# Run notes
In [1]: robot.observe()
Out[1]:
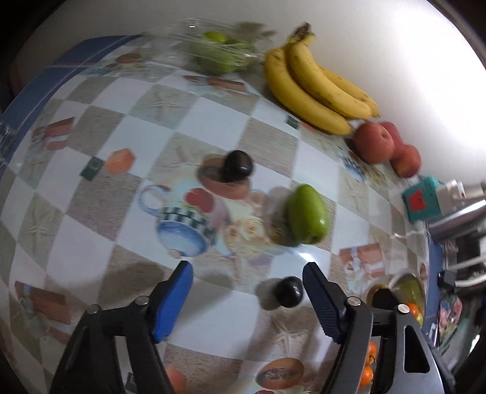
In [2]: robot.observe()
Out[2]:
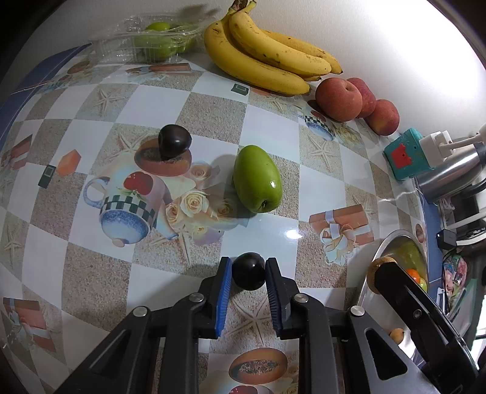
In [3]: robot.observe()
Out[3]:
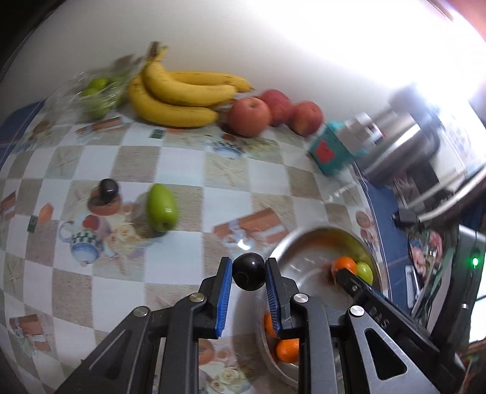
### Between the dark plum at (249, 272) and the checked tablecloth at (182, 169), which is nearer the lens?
the dark plum

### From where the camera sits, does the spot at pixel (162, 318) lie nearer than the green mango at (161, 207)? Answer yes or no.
yes

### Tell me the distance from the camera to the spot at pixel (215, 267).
around 20.4 centimetres

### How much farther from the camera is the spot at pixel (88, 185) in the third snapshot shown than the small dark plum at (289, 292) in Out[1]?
4.3 centimetres

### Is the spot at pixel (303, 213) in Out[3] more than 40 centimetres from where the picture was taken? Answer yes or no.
no

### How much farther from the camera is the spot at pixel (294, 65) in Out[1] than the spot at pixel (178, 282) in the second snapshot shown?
6.8 centimetres

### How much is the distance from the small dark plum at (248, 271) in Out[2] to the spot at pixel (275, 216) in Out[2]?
around 6.0 centimetres

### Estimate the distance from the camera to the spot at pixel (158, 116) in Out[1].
around 16.7 centimetres

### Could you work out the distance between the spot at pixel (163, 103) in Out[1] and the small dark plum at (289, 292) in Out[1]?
around 23.5 centimetres

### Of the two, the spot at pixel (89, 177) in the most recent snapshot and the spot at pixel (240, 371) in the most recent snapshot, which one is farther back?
the spot at pixel (89, 177) in the most recent snapshot

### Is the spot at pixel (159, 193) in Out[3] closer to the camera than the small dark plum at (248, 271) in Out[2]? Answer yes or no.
no

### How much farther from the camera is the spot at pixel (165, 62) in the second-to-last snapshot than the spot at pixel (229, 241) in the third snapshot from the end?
2.7 centimetres

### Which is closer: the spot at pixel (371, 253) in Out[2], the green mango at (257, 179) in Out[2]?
the green mango at (257, 179) in Out[2]

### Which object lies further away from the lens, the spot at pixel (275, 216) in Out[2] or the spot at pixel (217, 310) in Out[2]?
the spot at pixel (275, 216) in Out[2]

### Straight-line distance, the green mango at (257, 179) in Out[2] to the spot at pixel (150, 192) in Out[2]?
around 8.5 centimetres

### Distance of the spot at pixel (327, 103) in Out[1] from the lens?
around 21.0 centimetres

